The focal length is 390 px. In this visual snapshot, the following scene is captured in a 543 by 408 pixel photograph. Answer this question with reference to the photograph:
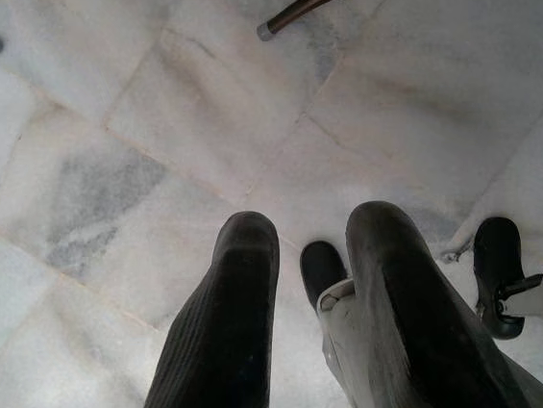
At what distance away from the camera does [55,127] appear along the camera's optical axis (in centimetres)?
69.0

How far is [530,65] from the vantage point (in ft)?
2.105

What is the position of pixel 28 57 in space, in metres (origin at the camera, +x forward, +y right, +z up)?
(0.701, -0.426, 0.257)

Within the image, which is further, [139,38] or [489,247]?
[139,38]

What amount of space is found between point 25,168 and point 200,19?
1.306 ft

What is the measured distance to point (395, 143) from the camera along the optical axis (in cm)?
64.9

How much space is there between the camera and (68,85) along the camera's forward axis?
2.283 feet

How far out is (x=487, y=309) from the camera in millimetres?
589

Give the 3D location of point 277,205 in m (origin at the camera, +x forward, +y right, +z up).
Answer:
(0.655, 0.010, -0.003)

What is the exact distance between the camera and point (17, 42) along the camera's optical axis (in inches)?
27.66

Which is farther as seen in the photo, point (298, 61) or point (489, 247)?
point (298, 61)

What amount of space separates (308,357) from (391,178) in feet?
1.085

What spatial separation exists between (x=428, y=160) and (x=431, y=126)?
0.060m

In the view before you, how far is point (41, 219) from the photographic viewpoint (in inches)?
26.99

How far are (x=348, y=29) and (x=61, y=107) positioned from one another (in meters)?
0.516

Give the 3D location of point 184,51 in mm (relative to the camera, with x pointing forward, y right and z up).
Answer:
(682, -151, 263)

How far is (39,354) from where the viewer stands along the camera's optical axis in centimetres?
68.5

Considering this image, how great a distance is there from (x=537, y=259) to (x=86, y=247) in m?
0.763

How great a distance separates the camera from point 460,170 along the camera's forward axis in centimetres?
63.6

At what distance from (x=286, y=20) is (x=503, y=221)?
47.5 cm
